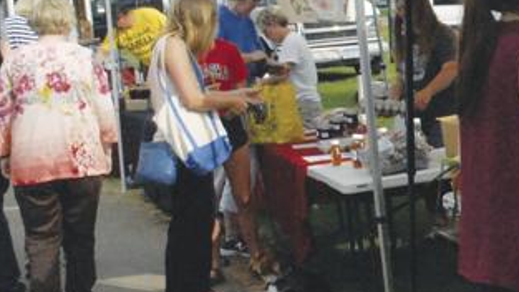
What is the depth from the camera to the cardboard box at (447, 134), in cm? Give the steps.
Edge pixels: (447, 115), (455, 159)
Actual span parallel to the image plane ~ 22.6 cm
Span in pixels = sqrt((455 - 447)**2 + (159 - 115)**2) = 45 px
Focal length ~ 1090 px
Distance = focal length * actual span / span in pixels = 1090 * 22.6 / 45 = 547.4 cm
